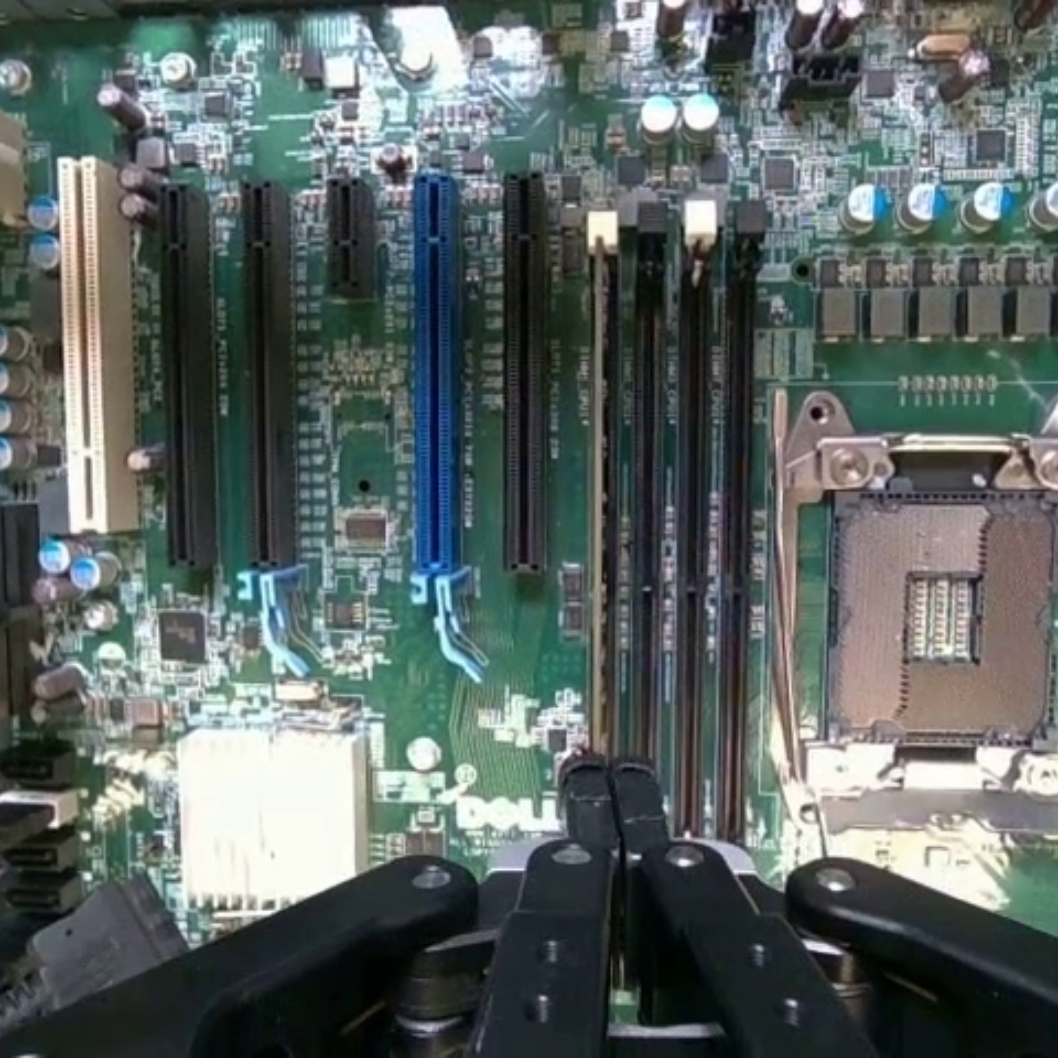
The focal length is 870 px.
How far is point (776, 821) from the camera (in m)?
0.21
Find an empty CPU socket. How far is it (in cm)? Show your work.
Pixel: (946, 618)
Opposite edges: (945, 744), (950, 495)
Apparent span = sqrt((950 - 945)^2 + (744 - 495)^2) = 249 px
Actual span ≈ 5.8 cm
Depth = focal length * actual span / apparent span = 870 * 5.8 / 249 = 20.3 cm
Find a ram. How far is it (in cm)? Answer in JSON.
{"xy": [598, 483], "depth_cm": 18.4}
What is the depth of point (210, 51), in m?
0.21
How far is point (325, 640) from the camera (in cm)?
21.4
